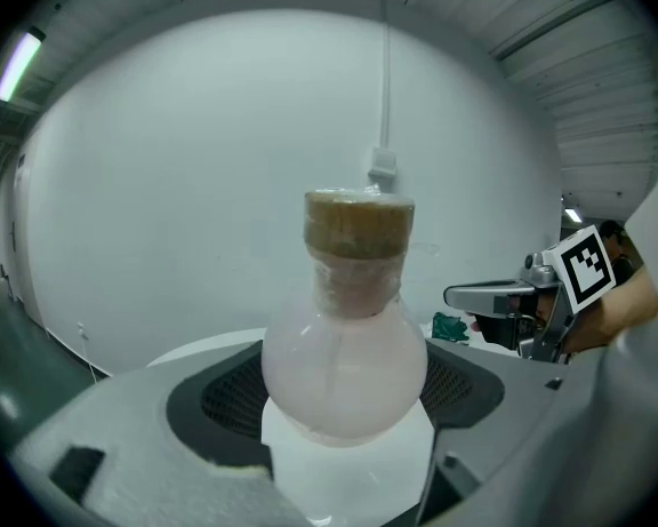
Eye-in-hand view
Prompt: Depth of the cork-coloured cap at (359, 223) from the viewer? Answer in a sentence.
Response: Looking through the camera, the cork-coloured cap at (359, 223) is about 46 mm away.

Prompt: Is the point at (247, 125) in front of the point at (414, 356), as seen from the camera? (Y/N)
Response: N.

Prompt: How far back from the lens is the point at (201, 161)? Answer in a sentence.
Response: Seen from the camera, the point at (201, 161) lies at a depth of 464 mm.

